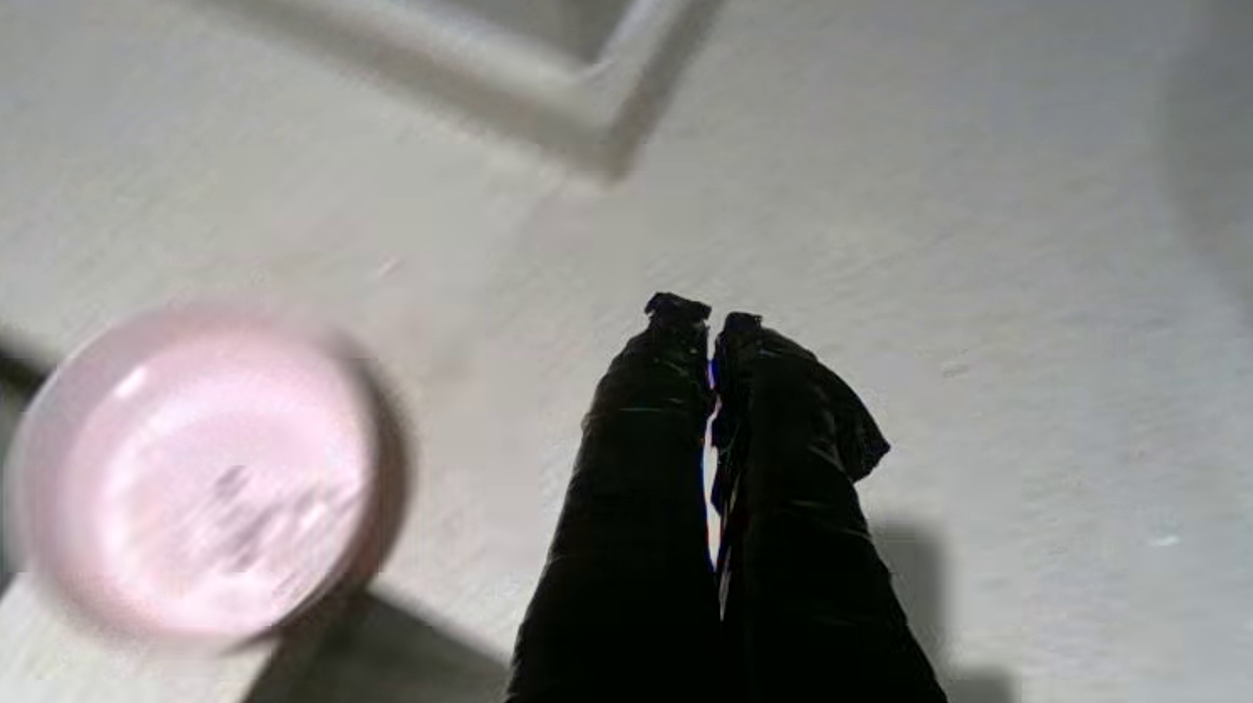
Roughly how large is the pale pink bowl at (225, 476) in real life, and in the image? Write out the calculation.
Actual size ≈ 12.5 cm
Edges: (12, 447), (375, 497)
Size in the image = √((375 - 12)² + (497 - 447)²) = 366 px
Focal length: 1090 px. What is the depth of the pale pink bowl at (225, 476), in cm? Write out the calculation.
Distance = focal length × actual size / size in the image = 1090 × 12.5 / 366 = 37.2 cm
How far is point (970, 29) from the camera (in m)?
0.401
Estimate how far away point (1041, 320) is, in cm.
37.1
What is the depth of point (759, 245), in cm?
38.8
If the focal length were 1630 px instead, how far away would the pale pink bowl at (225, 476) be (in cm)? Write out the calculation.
Distance = focal length × actual size / size in the image = 1630 × 12.5 / 366 = 55.7 cm
